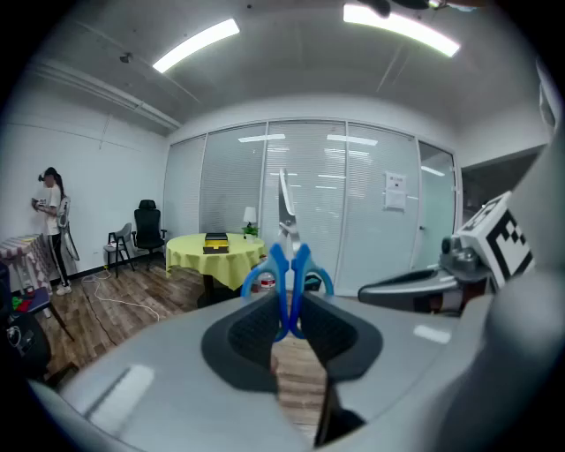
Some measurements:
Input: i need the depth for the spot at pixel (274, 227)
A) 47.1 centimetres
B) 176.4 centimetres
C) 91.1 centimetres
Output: B
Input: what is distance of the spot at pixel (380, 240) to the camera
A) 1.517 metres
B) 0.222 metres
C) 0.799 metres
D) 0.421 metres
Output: A
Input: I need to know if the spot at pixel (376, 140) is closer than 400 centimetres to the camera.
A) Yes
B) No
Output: A
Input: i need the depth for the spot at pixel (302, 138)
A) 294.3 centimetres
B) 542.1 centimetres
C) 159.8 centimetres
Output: C
